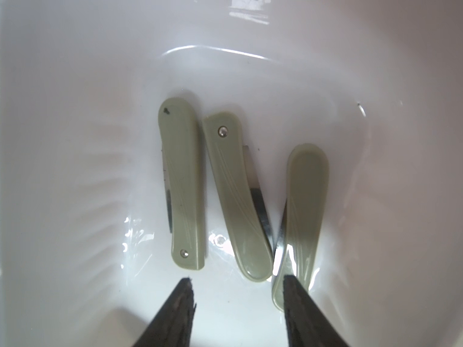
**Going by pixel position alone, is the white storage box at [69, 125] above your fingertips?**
Yep.

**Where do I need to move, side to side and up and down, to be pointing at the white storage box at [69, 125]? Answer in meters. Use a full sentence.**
Depth aside, aligning with the white storage box at [69, 125] needs a move of 0.076 m left and 0.067 m up.

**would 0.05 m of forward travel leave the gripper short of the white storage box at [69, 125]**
nope

